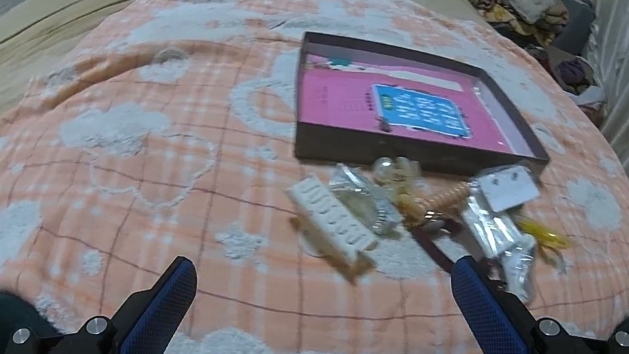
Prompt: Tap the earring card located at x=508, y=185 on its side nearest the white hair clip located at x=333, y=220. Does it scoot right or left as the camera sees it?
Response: right

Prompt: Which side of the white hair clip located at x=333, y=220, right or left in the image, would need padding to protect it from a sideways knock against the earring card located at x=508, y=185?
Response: right

